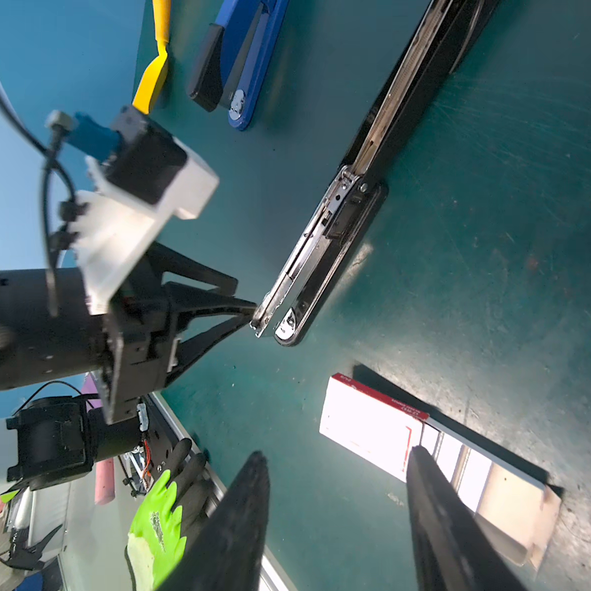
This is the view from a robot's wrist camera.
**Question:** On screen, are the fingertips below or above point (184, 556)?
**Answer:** Above

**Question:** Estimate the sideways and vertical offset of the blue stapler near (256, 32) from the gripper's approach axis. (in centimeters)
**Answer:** Left: 6.7 cm and up: 13.7 cm

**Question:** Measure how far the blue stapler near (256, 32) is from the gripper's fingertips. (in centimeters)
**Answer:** Approximately 35.6 cm

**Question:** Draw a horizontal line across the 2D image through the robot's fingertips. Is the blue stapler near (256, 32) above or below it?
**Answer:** Above

